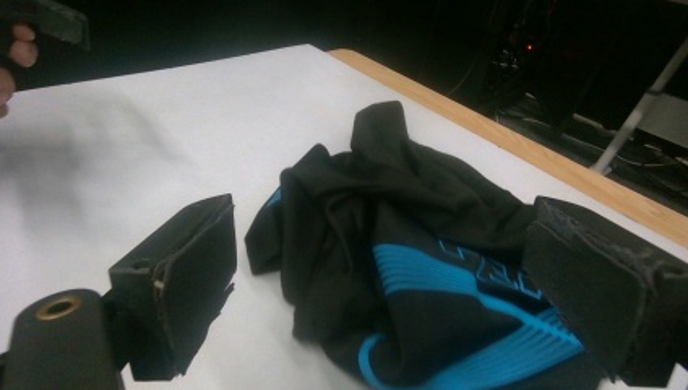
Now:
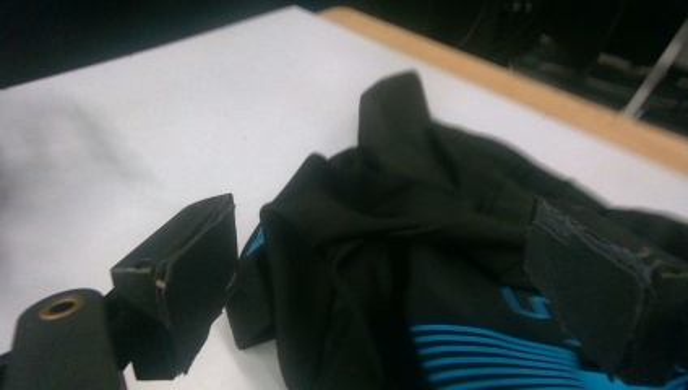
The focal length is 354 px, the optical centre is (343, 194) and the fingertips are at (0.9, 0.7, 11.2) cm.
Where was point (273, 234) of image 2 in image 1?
[287, 190]
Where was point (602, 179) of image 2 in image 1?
[531, 195]
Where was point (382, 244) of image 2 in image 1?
[359, 198]
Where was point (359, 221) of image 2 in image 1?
[347, 181]
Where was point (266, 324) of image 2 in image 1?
[276, 252]
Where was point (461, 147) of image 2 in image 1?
[425, 157]
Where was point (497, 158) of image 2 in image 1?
[452, 170]
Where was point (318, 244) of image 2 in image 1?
[318, 195]
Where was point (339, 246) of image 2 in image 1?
[331, 199]
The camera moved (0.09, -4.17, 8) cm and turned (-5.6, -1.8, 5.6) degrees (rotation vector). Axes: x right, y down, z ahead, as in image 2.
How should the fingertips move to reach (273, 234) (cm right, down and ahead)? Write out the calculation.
Match in image 1: (287, 190)
Lens distortion: small
Without the rotation = (287, 190) rotated by (5.6, 1.8, -5.6) degrees = (296, 160)
Parallax in y = 160 − 234 = -74 px
Pixels from centre = 160 − 194 = -34 px
Depth = (focal length × move down − pixels from centre × move ahead) / parallax = (354 × (-4.17) − (-34) × 8) / (-74) = (-1476.18 − (-272)) / (-74) = -1204.18 / (-74) = 16.3 cm
Right of the camera = (x − centre x) × depth / focal length = (273 − 343) × 16.3 / 354 = -3.2 cm
Down from the camera = (y − centre y) × depth / focal length = (234 − 194) × 16.3 / 354 = 1.8 cm
From the fingertips = (right, down, depth) − fingertips = (-3.2, 1.8, 16.3) − (0.9, 0.7, 11.2) = (-4.1, 1.1, 5.1) cm
Is that point where the fingertips would close? no
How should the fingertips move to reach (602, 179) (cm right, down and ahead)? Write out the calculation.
Match in image 1: (531, 195)
Lens distortion: small
Without the rotation = (531, 195) rotated by (5.6, 1.8, -5.6) degrees = (544, 141)
Parallax in x = 544 − 602 = -58 px
Pixels from centre = 544 − 343 = 201 px
Depth = (focal length × move right − pixels from centre × move ahead) / parallax = (354 × 0.09 − 201 × 8) / (-58) = (31.86 − 1608) / (-58) = -1576.14 / (-58) = 27.2 cm
Right of the camera ≈ 20.2 cm
Down from the camera ≈ -1.2 cm
From the fingertips = (right, down, depth) − fingertips = (20.2, -1.2, 27.2) − (0.9, 0.7, 11.2) = (19.3, -1.9, 16.0) cm
Is that point where the fingertips would close? no
